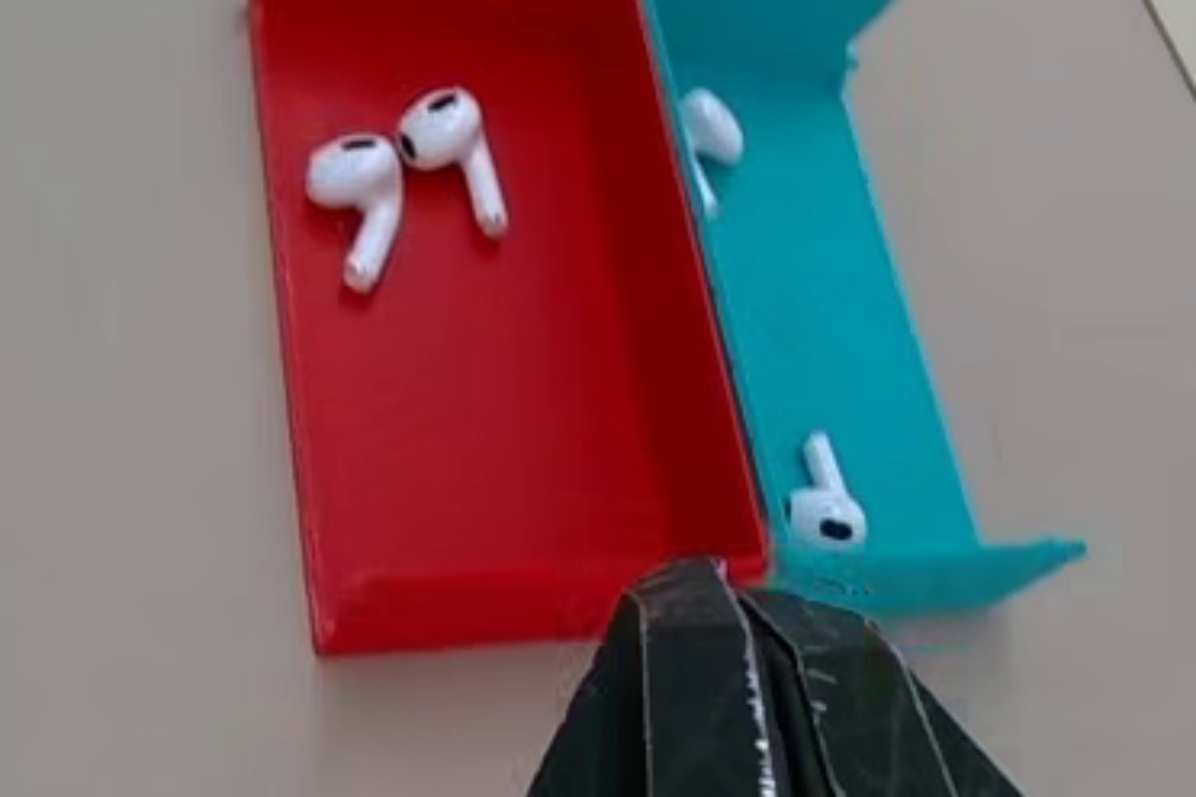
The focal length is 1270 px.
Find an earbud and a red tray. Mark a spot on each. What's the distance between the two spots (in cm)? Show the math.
Earbud: pixel (442, 133), depth ≈ 25.6 cm
Red tray: pixel (512, 422), depth ≈ 25.1 cm
Offset in the image plane ≈ 6.1 cm
Depth offset = 25.6 − 25.1 = 0.5 cm
Straight-line distance = √(offset in the image plane² + depth offset²) = √(6.1² + 0.5²) = 6.1 cm
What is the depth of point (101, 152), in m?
0.243
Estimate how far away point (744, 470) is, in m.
0.231
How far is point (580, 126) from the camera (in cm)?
28.6
